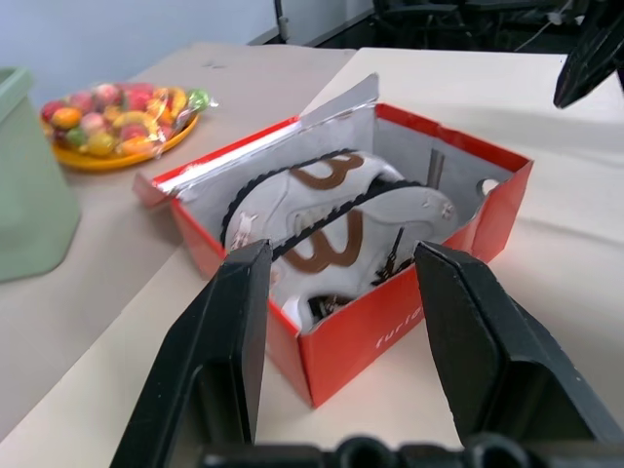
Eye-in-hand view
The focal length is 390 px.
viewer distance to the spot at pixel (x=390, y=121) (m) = 0.335
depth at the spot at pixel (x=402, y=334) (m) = 0.246
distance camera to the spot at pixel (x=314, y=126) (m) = 0.324
